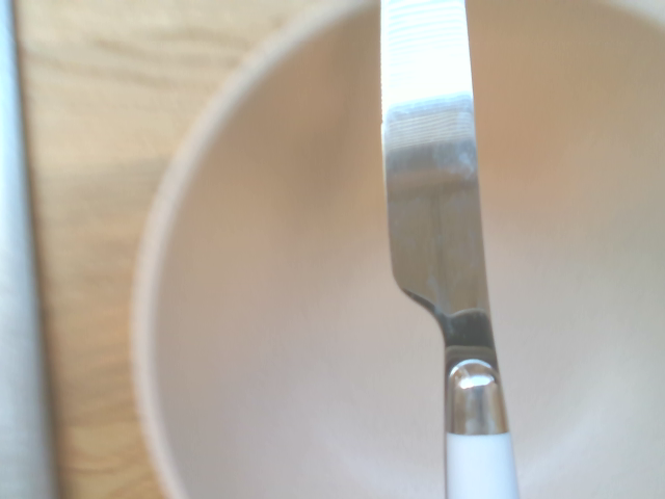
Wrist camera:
Looking through the camera, the spot at x=115, y=269 is about 24.8 centimetres away.
Looking through the camera, the spot at x=314, y=428 is about 22.3 centimetres away.
Looking through the camera, the spot at x=648, y=334 is about 23.8 centimetres away.
Looking through the camera, the spot at x=618, y=338 is about 24.2 centimetres away.
Looking through the camera, the spot at x=267, y=235 is about 20.9 centimetres away.
Looking through the camera, the spot at x=406, y=305 is about 24.2 centimetres away.
In this image, the depth of the spot at x=150, y=120 is roughly 24.9 centimetres.
